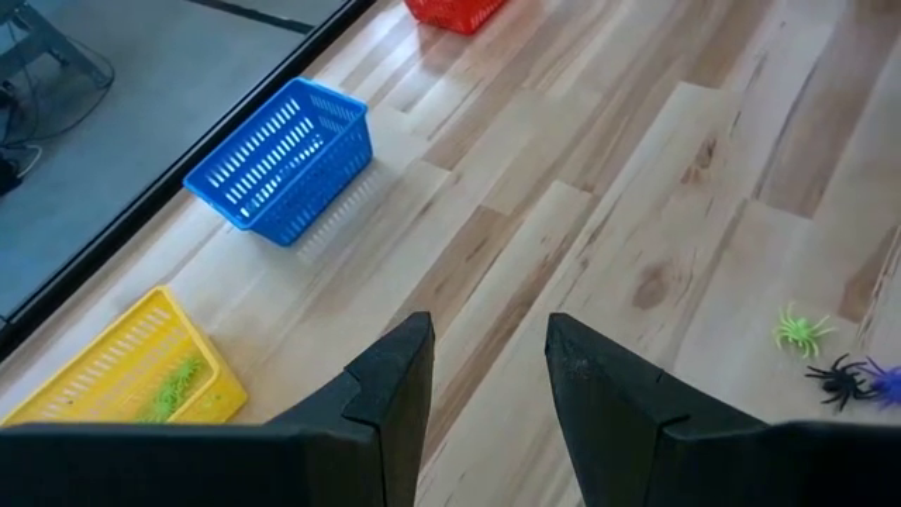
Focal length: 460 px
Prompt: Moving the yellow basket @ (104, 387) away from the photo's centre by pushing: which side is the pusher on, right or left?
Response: Right

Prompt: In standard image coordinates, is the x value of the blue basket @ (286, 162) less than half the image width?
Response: Yes

